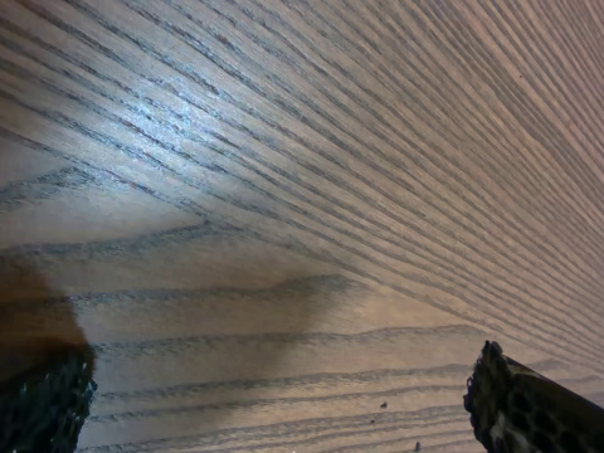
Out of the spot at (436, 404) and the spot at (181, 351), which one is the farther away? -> the spot at (436, 404)
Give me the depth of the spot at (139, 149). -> 0.092 metres
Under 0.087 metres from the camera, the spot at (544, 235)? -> no
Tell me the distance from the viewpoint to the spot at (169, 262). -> 0.102 metres
